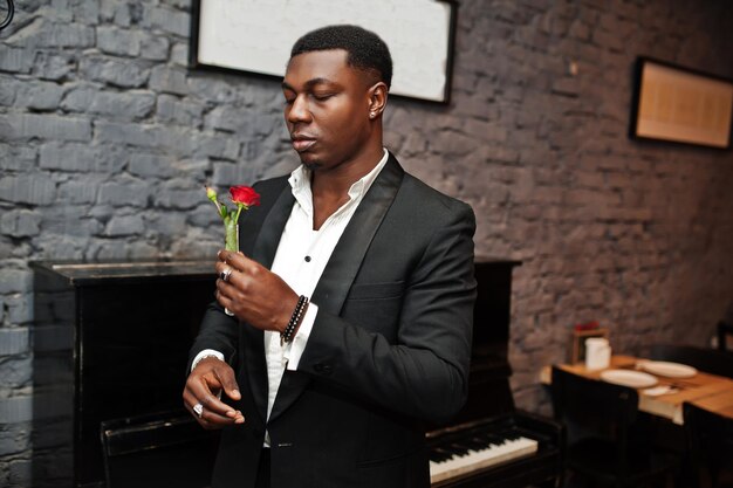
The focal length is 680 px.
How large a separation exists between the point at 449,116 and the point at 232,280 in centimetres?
224

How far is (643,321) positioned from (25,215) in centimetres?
373

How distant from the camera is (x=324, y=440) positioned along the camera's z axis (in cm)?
145

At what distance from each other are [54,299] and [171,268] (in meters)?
0.37

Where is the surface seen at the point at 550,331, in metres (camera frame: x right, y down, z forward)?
(1.05, 0.50, 3.86)

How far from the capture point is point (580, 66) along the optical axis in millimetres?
3867

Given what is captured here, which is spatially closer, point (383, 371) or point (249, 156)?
point (383, 371)

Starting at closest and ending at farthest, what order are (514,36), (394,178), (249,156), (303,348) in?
(303,348) → (394,178) → (249,156) → (514,36)

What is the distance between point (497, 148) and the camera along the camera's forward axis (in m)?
3.52

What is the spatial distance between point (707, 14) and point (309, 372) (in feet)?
14.7

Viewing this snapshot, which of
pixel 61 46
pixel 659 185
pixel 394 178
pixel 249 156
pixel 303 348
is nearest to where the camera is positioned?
pixel 303 348

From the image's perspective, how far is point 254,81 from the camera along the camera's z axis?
2.64 metres

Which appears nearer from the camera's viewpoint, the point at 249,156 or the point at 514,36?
the point at 249,156

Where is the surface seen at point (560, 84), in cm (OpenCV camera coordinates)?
(107, -88, 378)

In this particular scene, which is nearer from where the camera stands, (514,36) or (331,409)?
(331,409)

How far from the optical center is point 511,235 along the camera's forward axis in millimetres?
3623

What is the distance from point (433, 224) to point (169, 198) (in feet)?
4.42

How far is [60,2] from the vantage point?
2.21 m

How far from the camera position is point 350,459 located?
1.45m

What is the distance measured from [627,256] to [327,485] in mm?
3353

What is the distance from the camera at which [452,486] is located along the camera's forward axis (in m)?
2.41

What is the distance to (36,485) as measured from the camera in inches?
87.6

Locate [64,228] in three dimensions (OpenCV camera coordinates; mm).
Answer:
(-1009, -51, 2279)
